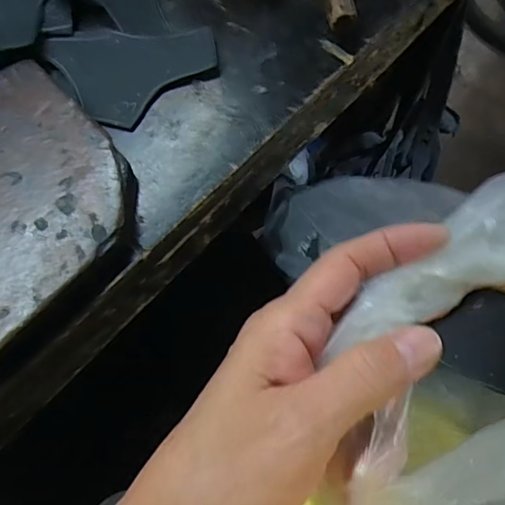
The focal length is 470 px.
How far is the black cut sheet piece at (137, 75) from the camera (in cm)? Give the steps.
Edges: (43, 57), (216, 53)
Actual span ≈ 13.2 cm
Span in pixels = √((216 − 43)² + (57 − 53)²) = 173 px
Distance = focal length × actual span ÷ span in pixels = 470 × 13.2 ÷ 173 = 35.9 cm
